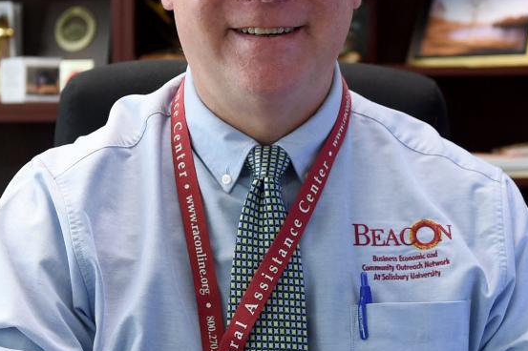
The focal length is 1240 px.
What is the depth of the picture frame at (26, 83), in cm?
336.3
